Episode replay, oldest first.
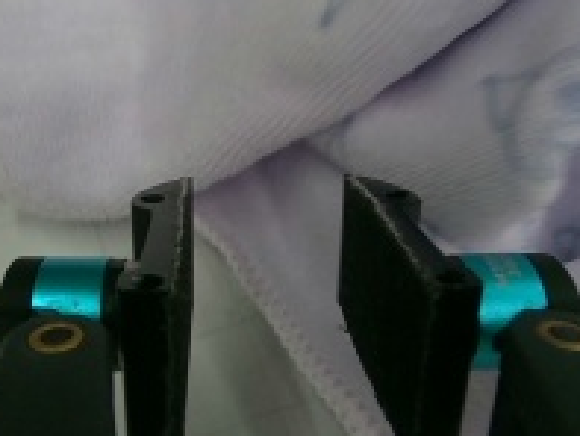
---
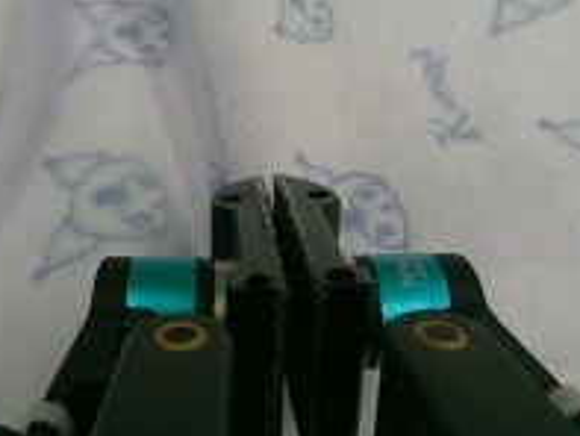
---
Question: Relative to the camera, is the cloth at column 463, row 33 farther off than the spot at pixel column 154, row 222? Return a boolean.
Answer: True

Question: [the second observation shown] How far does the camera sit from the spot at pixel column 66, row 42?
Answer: 6.7 inches.

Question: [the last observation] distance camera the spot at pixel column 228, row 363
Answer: 2.6 inches.

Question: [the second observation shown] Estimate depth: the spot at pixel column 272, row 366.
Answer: 3.3 inches.

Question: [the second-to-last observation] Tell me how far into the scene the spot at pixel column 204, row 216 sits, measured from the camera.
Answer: 5.2 inches.

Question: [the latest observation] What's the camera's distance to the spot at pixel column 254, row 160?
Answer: 6.0 inches.

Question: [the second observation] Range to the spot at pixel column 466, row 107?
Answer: 7.1 inches.

